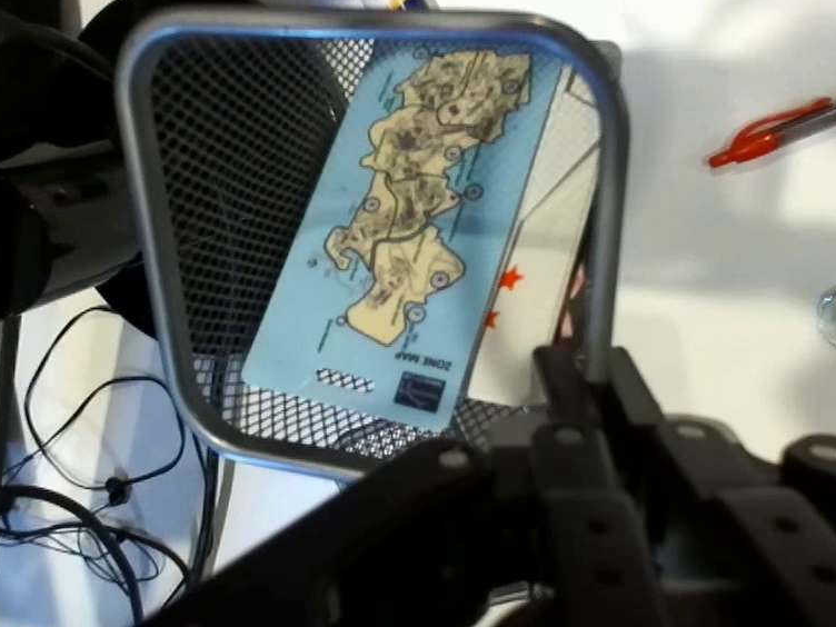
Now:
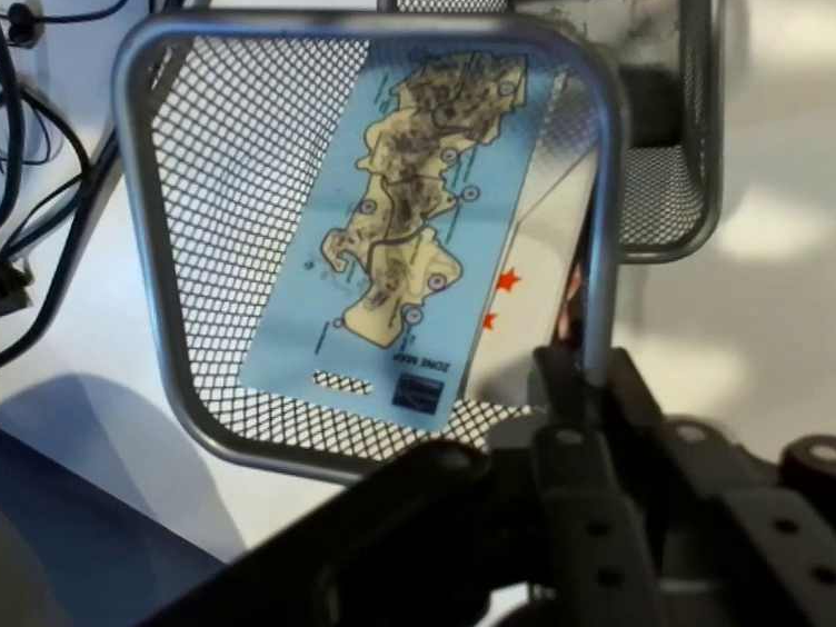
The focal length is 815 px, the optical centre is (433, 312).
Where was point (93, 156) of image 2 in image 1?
[189, 560]
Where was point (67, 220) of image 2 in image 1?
hidden
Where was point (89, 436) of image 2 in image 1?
out of view
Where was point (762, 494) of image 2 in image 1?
on the gripper
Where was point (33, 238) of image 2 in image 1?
out of view
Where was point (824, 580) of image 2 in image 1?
on the gripper
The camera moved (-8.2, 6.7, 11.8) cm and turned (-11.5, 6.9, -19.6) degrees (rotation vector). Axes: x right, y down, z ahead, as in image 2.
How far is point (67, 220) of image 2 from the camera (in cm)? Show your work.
Match in image 1: hidden, so can't triangulate
Estimated depth ~ 45.0 cm
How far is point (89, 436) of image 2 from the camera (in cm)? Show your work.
Match in image 1: out of view, so can't triangulate
Estimated depth ~ 51.9 cm
